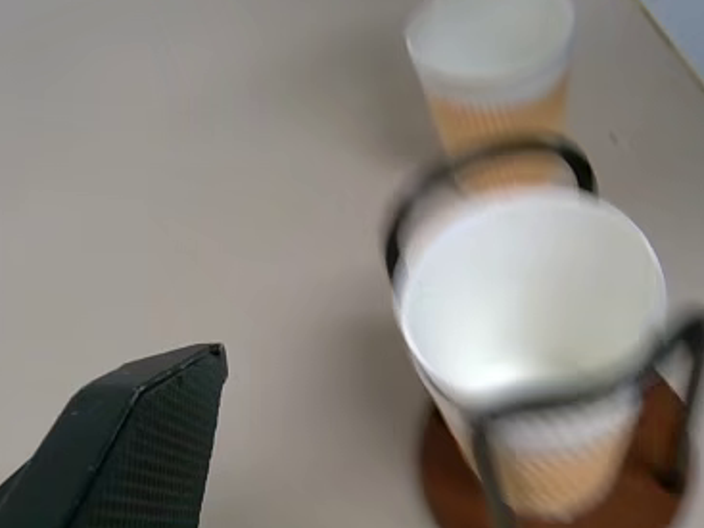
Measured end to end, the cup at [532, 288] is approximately 0.108 m.
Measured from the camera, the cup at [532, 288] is 0.242 m away.
